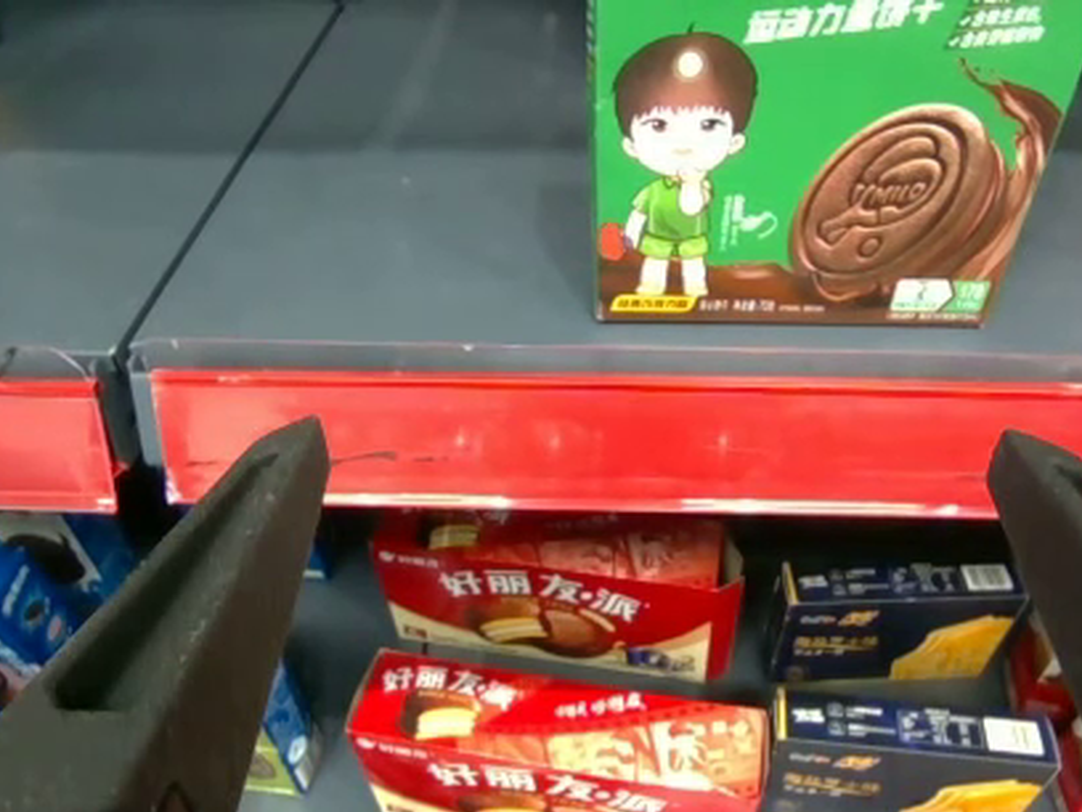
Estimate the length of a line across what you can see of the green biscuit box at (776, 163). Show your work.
Actual size: about 11.0 cm
Opposite edges: (595, 163), (1046, 163)
Size in pixels = 1046 - 595 = 451 px
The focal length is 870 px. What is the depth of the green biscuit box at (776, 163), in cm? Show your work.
Depth = focal length * actual size / size in pixels = 870 * 11.0 / 451 = 21.2 cm
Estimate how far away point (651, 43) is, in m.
0.194
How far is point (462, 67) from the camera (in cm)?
38.5
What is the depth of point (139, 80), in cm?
38.2
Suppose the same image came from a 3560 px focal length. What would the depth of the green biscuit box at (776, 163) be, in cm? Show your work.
Depth = focal length * actual size / size in pixels = 3560 * 11.0 / 451 = 86.8 cm
